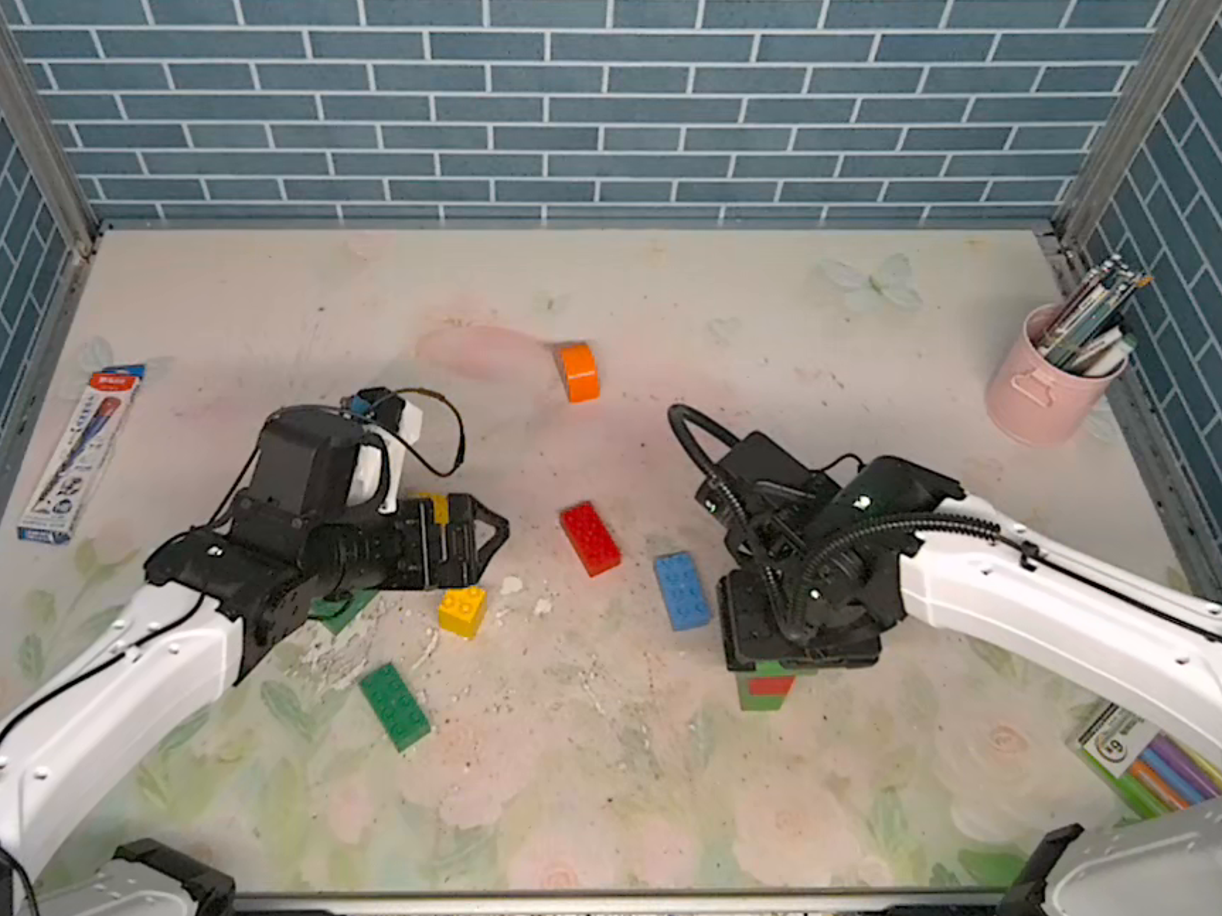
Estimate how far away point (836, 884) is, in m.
0.794
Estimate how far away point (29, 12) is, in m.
1.056
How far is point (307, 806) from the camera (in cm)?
82.6
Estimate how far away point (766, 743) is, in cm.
85.8
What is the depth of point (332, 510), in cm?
68.0
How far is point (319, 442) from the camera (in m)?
0.651
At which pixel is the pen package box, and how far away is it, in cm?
(96, 416), 104.6 cm
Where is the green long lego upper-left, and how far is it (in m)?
(340, 616), 0.920 m
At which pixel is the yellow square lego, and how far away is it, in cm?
(460, 613), 89.4 cm
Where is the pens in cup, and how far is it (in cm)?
(1089, 333), 98.6 cm
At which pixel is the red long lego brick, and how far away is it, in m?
(589, 535), 0.962 m
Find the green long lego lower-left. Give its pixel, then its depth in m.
(387, 691), 0.873 m
